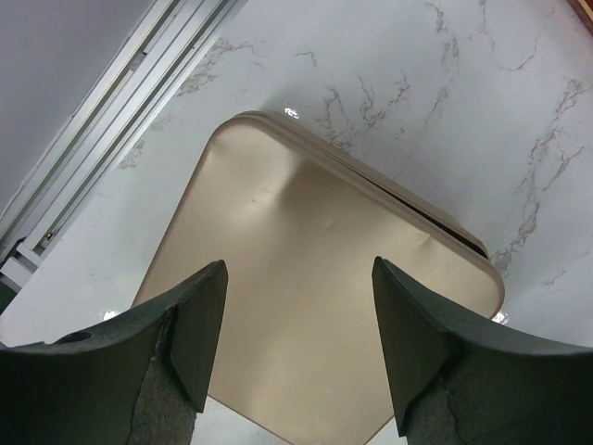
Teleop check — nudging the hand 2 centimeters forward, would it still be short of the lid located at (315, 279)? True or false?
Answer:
True
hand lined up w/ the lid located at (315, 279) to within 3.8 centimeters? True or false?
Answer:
False
